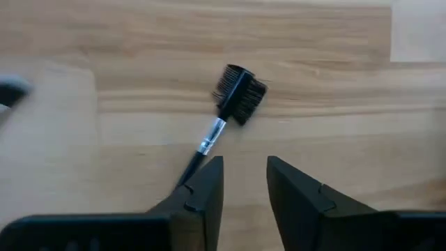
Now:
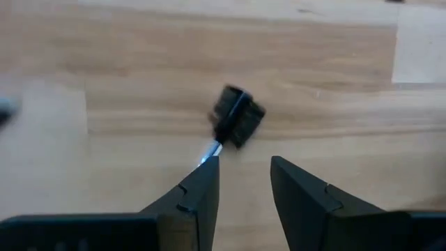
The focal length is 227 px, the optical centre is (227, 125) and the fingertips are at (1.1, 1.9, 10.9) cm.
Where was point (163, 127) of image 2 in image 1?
[168, 105]
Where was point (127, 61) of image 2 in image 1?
[133, 43]
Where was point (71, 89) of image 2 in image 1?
[80, 70]
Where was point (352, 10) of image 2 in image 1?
out of view
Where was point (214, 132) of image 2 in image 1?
[218, 109]
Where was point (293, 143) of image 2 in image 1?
[296, 121]
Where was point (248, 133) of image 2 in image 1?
[250, 111]
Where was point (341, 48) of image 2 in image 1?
[338, 29]
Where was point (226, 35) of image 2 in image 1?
[226, 17]
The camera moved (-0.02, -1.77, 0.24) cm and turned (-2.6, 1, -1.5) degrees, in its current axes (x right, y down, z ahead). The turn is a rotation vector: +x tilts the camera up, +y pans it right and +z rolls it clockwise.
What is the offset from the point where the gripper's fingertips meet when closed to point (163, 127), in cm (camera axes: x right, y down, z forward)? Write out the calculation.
Same point in image 1: (168, 105)
Lens distortion: small
Corrected for the turn = (168, 105) rotated by (2.6, -1, 1.5) degrees = (164, 93)
Parallax in y = 93 − 127 = -34 px
Pixels from centre = 93 − 125 = -32 px
Depth = (focal length × move down − pixels from centre × move ahead) / parallax = (227 × (-1.77) − (-32) × 0.24) / (-34) = (-401.79 − (-7.68)) / (-34) = -394.11 / (-34) = 11.6 cm
Right of the camera = (x − centre x) × depth / focal length = (163 − 227) × 11.6 / 227 = -3.3 cm
Down from the camera = (y − centre y) × depth / focal length = (127 − 125) × 11.6 / 227 = 0.1 cm
Offset = (right, down, depth) − fingertips = (-3.3, 0.1, 11.6) − (1.1, 1.9, 10.9) = (-4.4, -1.8, 0.7) cm
Would the fingertips close on that exact spot? maybe
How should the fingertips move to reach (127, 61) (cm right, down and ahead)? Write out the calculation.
Same point in image 1: (133, 43)
Lens distortion: small
Corrected for the turn = (133, 43) rotated by (2.6, -1, 1.5) degrees = (129, 28)
Parallax in y = 28 − 61 = -33 px
Pixels from centre = 28 − 125 = -97 px
Depth = (focal length × move down − pixels from centre × move ahead) / parallax = (227 × (-1.77) − (-97) × 0.24) / (-33) = (-401.79 − (-23.28)) / (-33) = -378.51 / (-33) = 11.5 cm
Right of the camera = (x − centre x) × depth / focal length = (127 − 227) × 11.5 / 227 = -5.1 cm
Down from the camera = (y − centre y) × depth / focal length = (61 − 125) × 11.5 / 227 = -3.2 cm
Offset = (right, down, depth) − fingertips = (-5.1, -3.2, 11.5) − (1.1, 1.9, 10.9) = (-6.2, -5.1, 0.6) cm
Would the fingertips close on that exact spot? no
